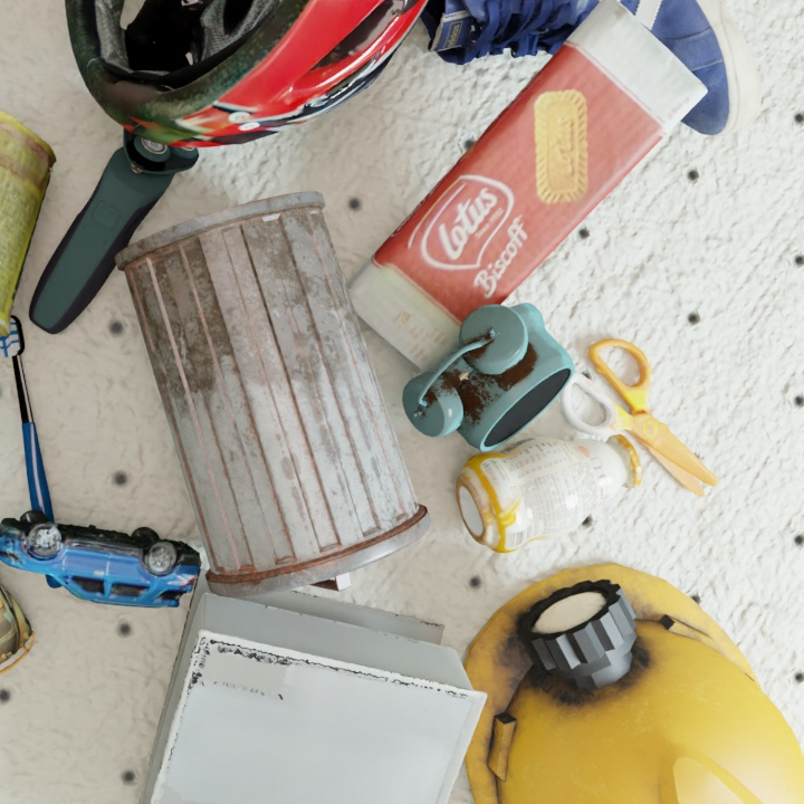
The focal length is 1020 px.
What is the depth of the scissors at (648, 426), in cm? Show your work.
Edge pixels: (561, 395), (717, 482)
Real size parallel to the image plane ~ 11.6 cm
Size in pixels = sqrt((717 - 561)**2 + (482 - 395)**2) = 179 px
Depth = focal length * real size / size in pixels = 1020 * 11.6 / 179 = 66.1 cm
